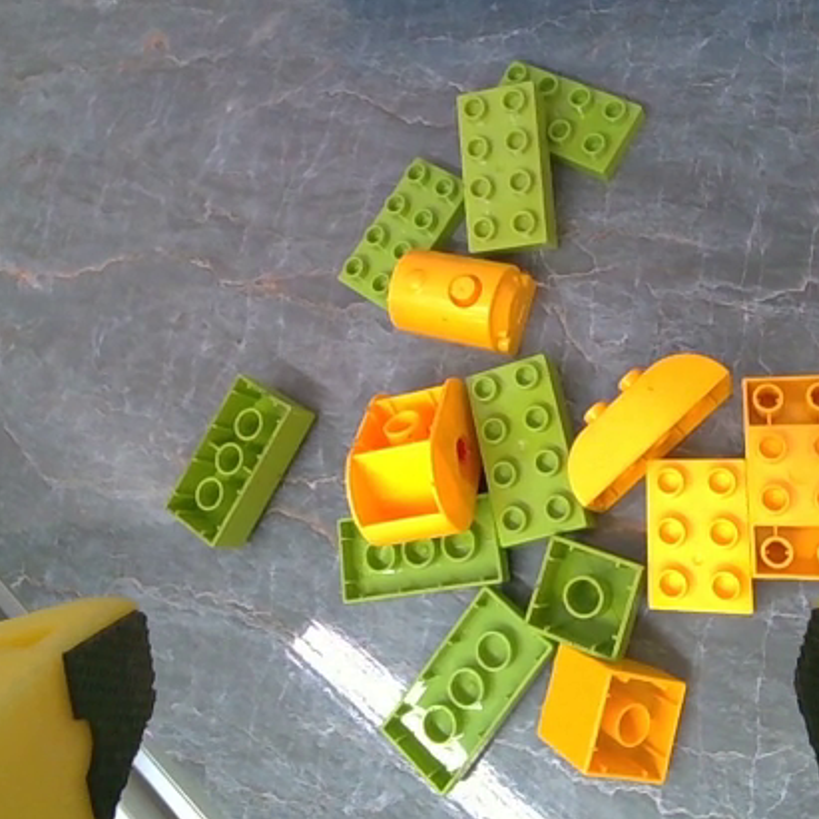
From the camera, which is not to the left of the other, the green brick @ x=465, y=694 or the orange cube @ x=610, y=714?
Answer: The orange cube.
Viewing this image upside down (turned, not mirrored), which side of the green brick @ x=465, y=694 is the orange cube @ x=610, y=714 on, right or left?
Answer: Left.
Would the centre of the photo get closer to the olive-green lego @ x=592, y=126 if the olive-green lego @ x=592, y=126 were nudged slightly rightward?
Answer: No.
